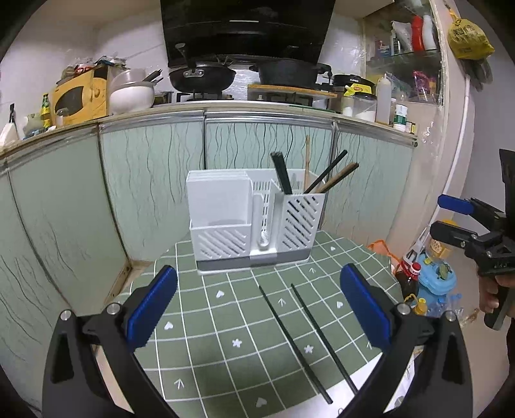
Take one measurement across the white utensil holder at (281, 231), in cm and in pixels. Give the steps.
Real size ~ 18.7 cm
Edge pixels: (251, 169), (265, 264)
Size in the image = sqrt((265 - 251)**2 + (264 - 169)**2) = 96 px
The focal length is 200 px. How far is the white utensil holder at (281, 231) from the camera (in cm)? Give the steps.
Distance from the camera = focal length * real size / size in the image = 200 * 18.7 / 96 = 39.0 cm
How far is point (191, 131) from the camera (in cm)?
59.5
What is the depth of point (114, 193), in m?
0.670
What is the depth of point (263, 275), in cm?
37.5
